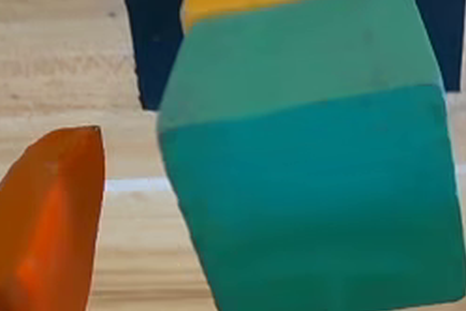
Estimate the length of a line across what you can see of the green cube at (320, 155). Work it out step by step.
Real size ≈ 4.1 cm
Endpoints: (170, 179), (448, 136)
Size in pixels = √((448 − 170)² + (179 − 136)²) = 281 px
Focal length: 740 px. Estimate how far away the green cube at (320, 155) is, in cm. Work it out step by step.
Distance from the camera = focal length × real size / size in pixels = 740 × 4.1 / 281 = 10.8 cm
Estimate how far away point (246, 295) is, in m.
0.119
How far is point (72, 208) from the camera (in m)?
0.116
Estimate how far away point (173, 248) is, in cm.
26.8
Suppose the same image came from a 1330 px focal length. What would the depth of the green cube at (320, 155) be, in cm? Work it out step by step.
Distance from the camera = focal length × real size / size in pixels = 1330 × 4.1 / 281 = 19.4 cm
